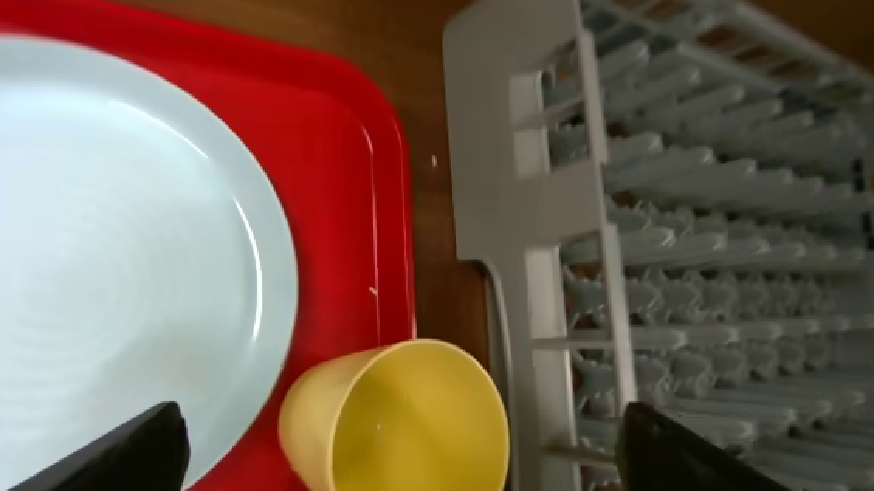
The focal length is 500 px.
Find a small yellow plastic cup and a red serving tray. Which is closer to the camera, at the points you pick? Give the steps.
Small yellow plastic cup: pixel (394, 429), depth ≈ 23.6 cm
Red serving tray: pixel (293, 99), depth ≈ 26.2 cm
Compare the depths: 23.6 < 26.2
Closer: small yellow plastic cup
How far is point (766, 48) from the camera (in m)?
0.393
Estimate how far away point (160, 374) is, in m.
0.207
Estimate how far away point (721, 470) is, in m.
0.067
